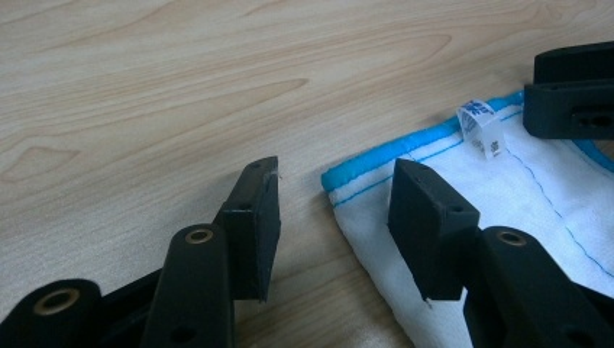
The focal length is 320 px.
Along the viewing direction, how far away is the surface at 500,76? (Unit: centimetres) Number only. Answer: 17.2
Give me the range from the camera to the surface at 57,45. (Unit: centimetres) Number only. Answer: 12.3
So how far away from us is the surface at 255,96 in this picture? (Unit: centimetres) Number only. Answer: 13.1
what depth is the surface at 406,212 at
(Unit: centimetres) Number only. Answer: 8.5
How far does the surface at 222,32 sit from the surface at 406,212? (Unit: centimetres) Number only. Answer: 11.6
Any idea how far the surface at 57,45 is from the surface at 500,76? (Unit: centimetres) Number only. Answer: 21.1
Depth to the surface at 222,32, please. (Unit: centimetres) Number only. Answer: 14.4
Straight-line distance, the surface at 255,96 to the surface at 520,157? (Unit: centimetres) Number only. Answer: 11.1
